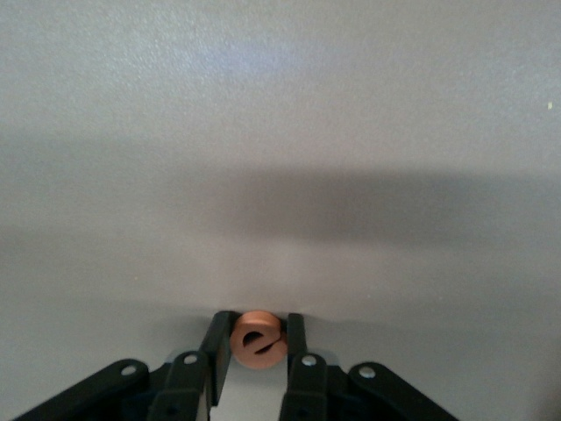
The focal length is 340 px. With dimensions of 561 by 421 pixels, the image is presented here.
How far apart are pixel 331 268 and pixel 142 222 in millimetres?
87

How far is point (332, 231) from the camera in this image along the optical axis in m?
0.148

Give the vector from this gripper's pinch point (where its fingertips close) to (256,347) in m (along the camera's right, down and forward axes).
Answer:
(-0.001, 0.000, -0.014)

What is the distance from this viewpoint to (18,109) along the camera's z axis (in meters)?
0.141

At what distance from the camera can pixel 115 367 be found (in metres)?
0.110

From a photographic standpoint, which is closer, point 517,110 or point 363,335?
point 517,110

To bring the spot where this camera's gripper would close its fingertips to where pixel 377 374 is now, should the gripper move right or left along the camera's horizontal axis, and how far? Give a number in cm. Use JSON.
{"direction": "right", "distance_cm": 4.1}

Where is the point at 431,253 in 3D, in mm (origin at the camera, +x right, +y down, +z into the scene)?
(66, 18, 149)

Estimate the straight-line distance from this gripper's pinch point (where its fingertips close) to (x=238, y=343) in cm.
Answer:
1.6

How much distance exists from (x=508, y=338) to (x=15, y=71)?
24.5 cm

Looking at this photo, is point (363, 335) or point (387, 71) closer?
point (387, 71)

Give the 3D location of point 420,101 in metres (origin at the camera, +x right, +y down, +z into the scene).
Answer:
(0.055, -0.044, 0.134)

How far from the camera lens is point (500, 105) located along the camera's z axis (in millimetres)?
134

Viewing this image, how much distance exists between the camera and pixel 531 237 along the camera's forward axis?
145mm

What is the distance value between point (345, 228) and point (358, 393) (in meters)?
0.065

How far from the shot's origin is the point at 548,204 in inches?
5.58

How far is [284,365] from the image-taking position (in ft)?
0.538

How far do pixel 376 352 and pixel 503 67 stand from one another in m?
0.133

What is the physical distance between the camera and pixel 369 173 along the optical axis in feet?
0.464

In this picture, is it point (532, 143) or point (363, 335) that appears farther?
point (363, 335)

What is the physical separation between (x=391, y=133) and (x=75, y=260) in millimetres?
151

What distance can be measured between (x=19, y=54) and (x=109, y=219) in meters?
0.074

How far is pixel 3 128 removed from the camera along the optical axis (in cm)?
14.3

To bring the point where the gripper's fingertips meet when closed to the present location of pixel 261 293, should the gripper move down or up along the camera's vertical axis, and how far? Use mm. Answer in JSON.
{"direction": "up", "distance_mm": 22}

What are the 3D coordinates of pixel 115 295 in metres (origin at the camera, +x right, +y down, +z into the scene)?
(-0.079, 0.039, 0.159)
